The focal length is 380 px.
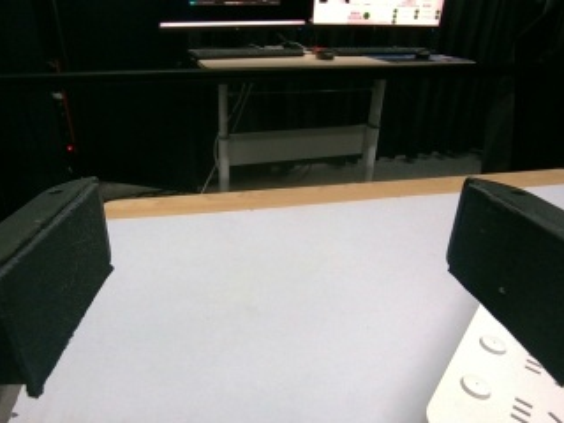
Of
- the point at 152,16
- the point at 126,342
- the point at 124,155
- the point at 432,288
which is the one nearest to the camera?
the point at 126,342

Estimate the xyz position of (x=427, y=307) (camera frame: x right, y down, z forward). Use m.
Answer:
(0.122, 0.081, 0.333)

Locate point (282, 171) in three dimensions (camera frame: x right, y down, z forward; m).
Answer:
(0.000, -0.251, 2.436)

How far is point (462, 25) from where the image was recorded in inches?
101.92

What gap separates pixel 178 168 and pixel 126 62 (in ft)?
1.993

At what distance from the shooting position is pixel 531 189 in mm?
587

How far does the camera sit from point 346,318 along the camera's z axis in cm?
31.5

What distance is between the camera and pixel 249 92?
2222mm

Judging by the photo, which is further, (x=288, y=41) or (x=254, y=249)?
(x=288, y=41)

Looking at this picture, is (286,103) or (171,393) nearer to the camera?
(171,393)

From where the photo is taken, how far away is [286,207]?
500mm

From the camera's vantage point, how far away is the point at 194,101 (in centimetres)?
200.9

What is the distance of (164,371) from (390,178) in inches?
95.37

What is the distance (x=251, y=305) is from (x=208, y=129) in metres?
1.965

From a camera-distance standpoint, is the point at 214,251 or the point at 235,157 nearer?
the point at 214,251

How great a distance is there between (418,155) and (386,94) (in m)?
0.556

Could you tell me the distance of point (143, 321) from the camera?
293mm

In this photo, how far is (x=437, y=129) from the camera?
2817 millimetres

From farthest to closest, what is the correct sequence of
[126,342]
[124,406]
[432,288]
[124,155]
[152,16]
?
[124,155]
[152,16]
[432,288]
[126,342]
[124,406]

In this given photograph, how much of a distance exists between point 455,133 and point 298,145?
1.521 meters

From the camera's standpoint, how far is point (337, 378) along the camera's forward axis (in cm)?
26.1

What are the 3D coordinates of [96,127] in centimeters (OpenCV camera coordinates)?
(-102.0, -45.9, 200.4)

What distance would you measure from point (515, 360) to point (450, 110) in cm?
284.3
